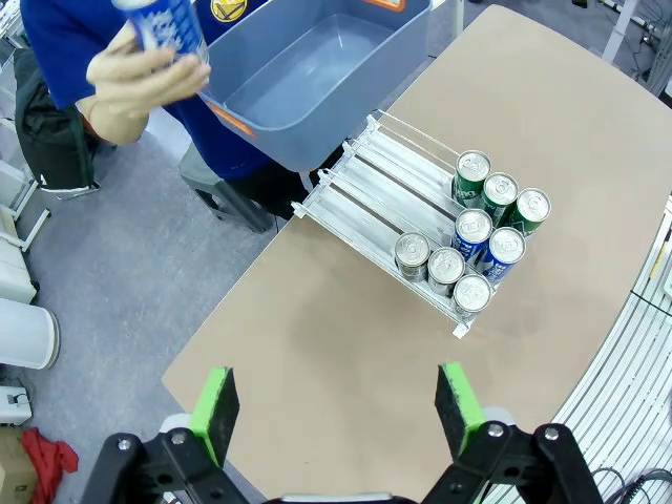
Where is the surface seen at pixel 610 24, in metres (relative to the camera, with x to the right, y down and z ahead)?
(1.795, -1.514, 1.671)

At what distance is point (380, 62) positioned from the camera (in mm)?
401

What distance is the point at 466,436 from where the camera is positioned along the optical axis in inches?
3.96

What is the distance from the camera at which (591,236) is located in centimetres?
58.0

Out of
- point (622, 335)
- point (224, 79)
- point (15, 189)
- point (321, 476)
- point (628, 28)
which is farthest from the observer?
point (15, 189)

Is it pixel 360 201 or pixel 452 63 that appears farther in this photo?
pixel 452 63

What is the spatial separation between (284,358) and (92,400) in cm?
170.7

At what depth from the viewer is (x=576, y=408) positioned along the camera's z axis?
2.017 feet

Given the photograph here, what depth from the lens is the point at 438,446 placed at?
1.806ft

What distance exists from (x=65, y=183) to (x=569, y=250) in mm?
2424

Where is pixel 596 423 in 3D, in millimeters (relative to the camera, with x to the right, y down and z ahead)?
(535, 348, 595)

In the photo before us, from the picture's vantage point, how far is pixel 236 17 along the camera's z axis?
0.499 metres

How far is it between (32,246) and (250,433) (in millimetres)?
2533

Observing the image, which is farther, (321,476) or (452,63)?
(452,63)

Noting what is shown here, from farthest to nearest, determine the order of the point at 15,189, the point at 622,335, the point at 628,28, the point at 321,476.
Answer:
the point at 15,189 > the point at 628,28 > the point at 622,335 > the point at 321,476

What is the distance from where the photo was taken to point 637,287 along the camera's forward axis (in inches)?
25.12

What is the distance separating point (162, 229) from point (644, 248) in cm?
197.9

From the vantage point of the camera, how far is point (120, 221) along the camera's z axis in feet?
6.300

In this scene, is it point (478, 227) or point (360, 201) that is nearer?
point (478, 227)

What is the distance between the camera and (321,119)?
0.396 metres

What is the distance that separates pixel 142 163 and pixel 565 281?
2.193m

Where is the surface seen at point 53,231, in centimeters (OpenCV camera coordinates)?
(-192.8, -16.0, 205.6)

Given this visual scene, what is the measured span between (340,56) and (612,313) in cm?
62.2
